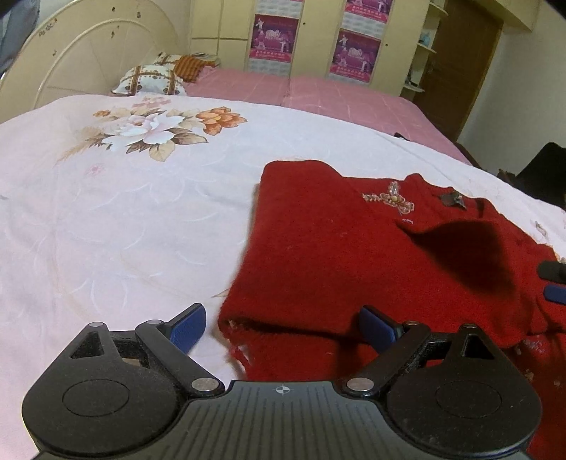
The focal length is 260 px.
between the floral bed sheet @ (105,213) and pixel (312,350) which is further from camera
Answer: Probably the floral bed sheet @ (105,213).
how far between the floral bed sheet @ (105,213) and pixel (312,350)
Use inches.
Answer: 7.6 in or so.
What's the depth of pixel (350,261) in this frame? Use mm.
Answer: The camera is 163 mm from pixel (350,261).
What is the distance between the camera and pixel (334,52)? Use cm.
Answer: Close to 182.1 cm.
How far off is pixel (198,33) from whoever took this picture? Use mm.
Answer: Depth: 1689 mm.
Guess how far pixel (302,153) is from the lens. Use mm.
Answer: Maybe 290 mm.
